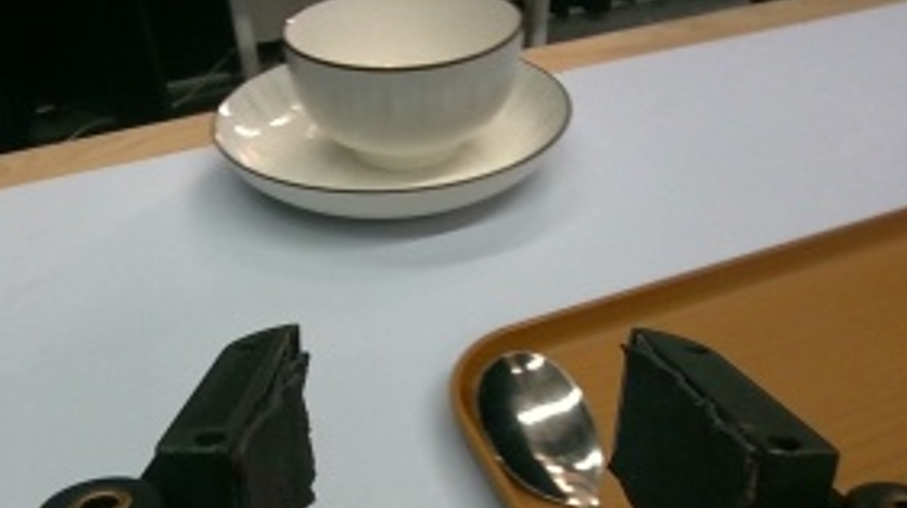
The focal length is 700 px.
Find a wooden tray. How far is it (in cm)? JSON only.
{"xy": [898, 319], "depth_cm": 26.0}
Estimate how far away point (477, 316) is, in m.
0.282
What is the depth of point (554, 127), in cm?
34.0
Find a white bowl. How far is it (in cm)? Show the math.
Location: (426, 91)
Opposite edges: (294, 78), (513, 78)
Apparent size = 513 - 294 = 219 px
Real size ≈ 10.0 cm
Distance = focal length · real size / apparent size = 700 · 10.0 / 219 = 32.0 cm
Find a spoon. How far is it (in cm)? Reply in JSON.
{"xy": [532, 406], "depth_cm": 23.2}
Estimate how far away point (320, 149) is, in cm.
37.3
